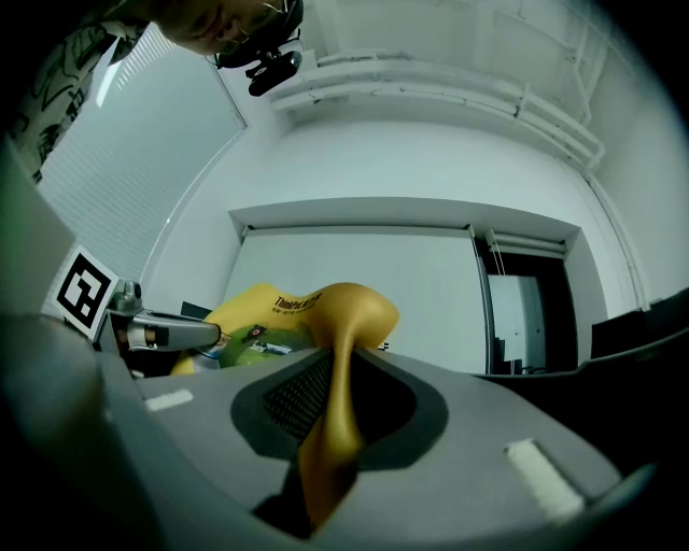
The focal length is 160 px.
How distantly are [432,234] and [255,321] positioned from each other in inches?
30.50

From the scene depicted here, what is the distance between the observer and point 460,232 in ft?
2.234

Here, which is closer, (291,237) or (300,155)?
(291,237)

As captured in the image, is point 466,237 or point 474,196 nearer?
point 474,196

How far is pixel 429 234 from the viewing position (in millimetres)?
707

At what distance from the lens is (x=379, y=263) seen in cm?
69.2

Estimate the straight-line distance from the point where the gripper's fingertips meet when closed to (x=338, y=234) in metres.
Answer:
0.719

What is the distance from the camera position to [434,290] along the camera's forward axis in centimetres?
60.9

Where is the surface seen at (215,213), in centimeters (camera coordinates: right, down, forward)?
(-70.9, -31.7, 73.1)

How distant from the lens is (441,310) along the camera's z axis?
574 millimetres

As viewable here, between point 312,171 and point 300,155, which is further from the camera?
point 300,155

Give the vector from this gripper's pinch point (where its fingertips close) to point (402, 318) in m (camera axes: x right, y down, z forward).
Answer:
(0.229, 0.128, 0.487)

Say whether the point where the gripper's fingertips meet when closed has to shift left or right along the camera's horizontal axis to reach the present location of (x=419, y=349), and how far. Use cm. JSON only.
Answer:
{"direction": "right", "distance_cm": 28.5}

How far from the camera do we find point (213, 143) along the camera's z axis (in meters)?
0.623

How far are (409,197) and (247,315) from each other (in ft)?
2.272

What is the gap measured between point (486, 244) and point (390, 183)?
0.615 meters

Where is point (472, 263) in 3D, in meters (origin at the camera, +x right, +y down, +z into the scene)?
(0.571, -0.036, 0.618)

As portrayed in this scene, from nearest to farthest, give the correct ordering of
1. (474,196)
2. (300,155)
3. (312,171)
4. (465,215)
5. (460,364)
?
(460,364), (474,196), (465,215), (312,171), (300,155)

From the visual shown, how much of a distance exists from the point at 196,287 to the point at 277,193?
0.648m

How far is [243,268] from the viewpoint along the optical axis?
2.653 ft

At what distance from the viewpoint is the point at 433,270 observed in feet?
2.096

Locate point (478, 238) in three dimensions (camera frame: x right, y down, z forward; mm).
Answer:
(730, -179, 729)

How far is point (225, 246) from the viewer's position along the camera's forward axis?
827mm

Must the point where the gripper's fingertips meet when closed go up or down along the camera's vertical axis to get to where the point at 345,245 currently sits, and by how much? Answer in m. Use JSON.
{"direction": "up", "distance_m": 0.171}

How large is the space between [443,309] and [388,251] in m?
0.336

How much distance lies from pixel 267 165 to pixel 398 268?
1108 mm

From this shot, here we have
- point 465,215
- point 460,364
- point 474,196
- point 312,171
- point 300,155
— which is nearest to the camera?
point 460,364
